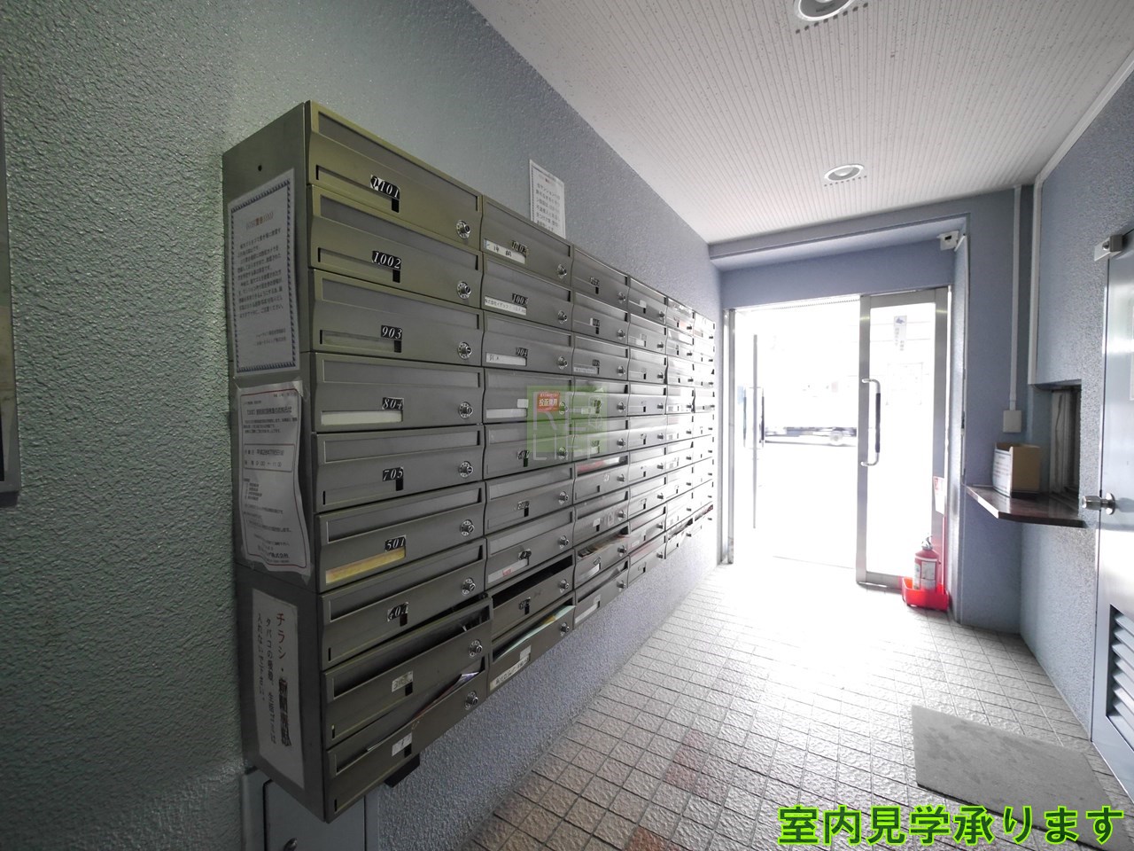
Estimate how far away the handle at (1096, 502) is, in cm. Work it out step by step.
Opposite edges: (1080, 498), (1116, 506)
Physical span ~ 13.4 cm
Apparent span = sqrt((1116 - 1080)**2 + (506 - 498)**2) = 37 px
Focal length ~ 460 px
Depth = focal length * physical span / apparent span = 460 * 13.4 / 37 = 166.6 cm
